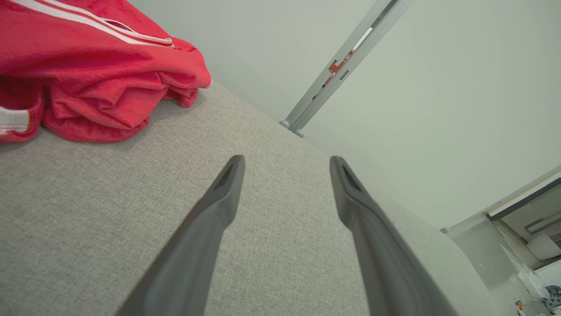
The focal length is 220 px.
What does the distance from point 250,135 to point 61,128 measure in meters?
0.22

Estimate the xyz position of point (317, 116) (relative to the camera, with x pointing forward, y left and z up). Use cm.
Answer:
(76.0, -13.1, 12.5)

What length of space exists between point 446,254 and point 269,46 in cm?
71.5

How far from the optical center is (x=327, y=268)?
24.3 centimetres

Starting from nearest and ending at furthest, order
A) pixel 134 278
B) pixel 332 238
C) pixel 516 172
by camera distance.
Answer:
pixel 134 278 → pixel 332 238 → pixel 516 172

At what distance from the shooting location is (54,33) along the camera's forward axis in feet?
0.47

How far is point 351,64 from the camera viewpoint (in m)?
0.66

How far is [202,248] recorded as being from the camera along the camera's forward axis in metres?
0.06

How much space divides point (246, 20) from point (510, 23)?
0.75 meters

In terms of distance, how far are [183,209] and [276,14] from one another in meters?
0.60

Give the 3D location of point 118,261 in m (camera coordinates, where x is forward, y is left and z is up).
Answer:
(0.147, 0.115, -0.079)

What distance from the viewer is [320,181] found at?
36.1 cm

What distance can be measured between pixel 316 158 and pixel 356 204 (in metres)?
0.35

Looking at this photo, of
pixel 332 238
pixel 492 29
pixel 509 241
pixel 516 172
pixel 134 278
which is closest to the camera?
pixel 134 278

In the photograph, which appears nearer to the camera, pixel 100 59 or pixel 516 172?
pixel 100 59

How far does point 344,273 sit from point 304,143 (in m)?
0.26

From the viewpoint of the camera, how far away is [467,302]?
38.8cm

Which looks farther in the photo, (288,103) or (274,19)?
(288,103)

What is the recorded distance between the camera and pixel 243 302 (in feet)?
0.57

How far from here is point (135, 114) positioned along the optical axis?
0.619ft

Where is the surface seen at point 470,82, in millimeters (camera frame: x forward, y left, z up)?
(662, -607, 219)

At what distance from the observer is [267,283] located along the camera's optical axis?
19.5 cm

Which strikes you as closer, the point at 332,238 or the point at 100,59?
the point at 100,59
